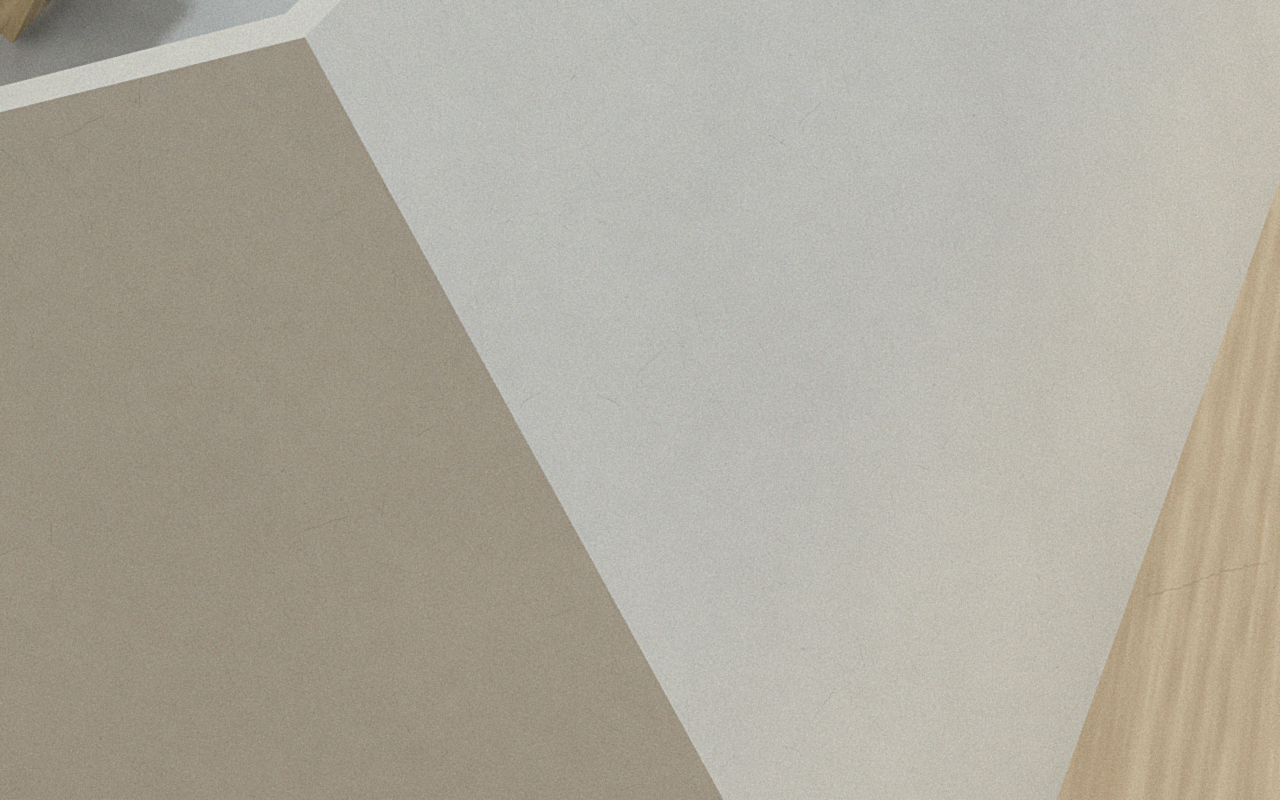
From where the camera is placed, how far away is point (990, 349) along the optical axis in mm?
341

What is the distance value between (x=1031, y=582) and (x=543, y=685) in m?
0.104

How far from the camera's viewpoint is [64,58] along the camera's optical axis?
0.505 meters

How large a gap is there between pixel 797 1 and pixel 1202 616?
12.6cm

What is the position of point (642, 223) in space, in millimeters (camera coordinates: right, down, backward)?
(0, -20, -266)

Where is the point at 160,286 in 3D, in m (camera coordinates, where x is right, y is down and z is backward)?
(-0.052, -0.012, -0.251)

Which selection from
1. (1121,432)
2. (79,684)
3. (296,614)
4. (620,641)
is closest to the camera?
(620,641)

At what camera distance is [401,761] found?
0.289 metres

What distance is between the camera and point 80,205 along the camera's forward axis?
24.8 centimetres

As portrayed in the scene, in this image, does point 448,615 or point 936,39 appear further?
point 936,39

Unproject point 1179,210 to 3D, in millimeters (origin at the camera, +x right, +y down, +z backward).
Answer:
(96, -34, -412)

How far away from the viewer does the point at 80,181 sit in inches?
9.66

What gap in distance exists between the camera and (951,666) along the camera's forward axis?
320mm

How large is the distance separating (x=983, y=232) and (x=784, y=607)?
0.084 m

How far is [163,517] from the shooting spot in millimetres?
277

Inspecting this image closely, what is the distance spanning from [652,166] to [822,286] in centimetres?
4.0

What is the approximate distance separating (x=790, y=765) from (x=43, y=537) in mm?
97

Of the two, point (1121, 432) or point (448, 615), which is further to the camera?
point (1121, 432)

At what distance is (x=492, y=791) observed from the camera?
0.286 metres

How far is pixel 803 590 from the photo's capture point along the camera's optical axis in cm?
28.8

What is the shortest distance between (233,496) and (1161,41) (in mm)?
215

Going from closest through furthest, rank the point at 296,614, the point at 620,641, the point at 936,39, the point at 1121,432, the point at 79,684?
the point at 620,641, the point at 296,614, the point at 79,684, the point at 936,39, the point at 1121,432

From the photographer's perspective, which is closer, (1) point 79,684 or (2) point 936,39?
(1) point 79,684
